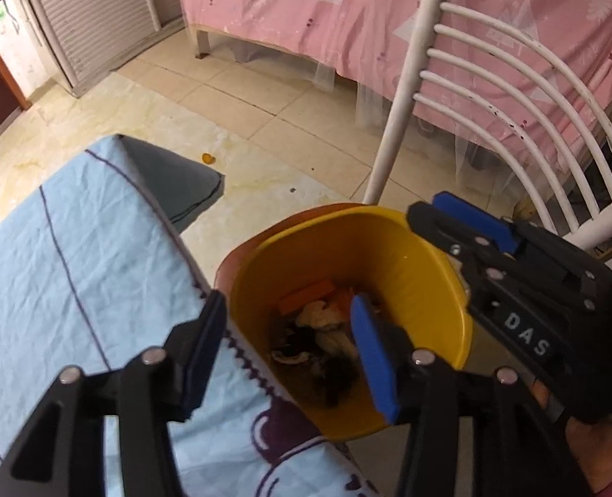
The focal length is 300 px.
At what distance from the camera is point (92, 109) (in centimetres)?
128.5

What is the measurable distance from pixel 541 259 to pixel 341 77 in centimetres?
149.7

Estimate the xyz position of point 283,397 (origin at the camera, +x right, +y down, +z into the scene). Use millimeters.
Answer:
(-11, 79, 143)

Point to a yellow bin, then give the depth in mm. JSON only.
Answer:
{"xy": [429, 263], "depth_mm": 306}

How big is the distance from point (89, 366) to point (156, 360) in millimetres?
116

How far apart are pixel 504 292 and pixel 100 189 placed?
0.818ft

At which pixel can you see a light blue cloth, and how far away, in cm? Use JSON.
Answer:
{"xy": [43, 292], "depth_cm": 14.8}

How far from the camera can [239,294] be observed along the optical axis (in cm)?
28.3

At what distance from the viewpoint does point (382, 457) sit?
65.4 cm

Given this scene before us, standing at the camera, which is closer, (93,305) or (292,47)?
(93,305)

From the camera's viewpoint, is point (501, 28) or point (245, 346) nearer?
point (245, 346)

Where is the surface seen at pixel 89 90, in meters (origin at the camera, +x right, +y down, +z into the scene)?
(-1.429, -1.033, 1.369)

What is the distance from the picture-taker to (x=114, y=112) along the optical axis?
126.9cm

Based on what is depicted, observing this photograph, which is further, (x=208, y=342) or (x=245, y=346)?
(x=245, y=346)

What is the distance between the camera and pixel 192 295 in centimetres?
15.9

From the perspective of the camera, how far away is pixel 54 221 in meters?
0.169

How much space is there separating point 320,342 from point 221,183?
0.913ft

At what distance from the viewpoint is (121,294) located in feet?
0.504

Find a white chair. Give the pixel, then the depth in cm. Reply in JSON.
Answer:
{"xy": [501, 85], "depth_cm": 25.7}

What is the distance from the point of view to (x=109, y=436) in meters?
0.117
